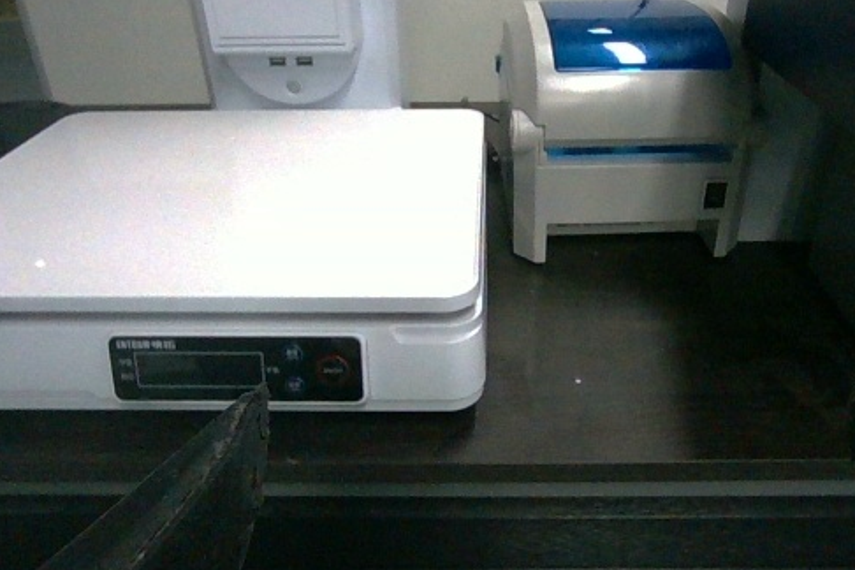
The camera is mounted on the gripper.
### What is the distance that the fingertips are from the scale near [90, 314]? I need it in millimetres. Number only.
330

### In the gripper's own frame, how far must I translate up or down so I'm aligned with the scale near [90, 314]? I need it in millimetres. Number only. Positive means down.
135

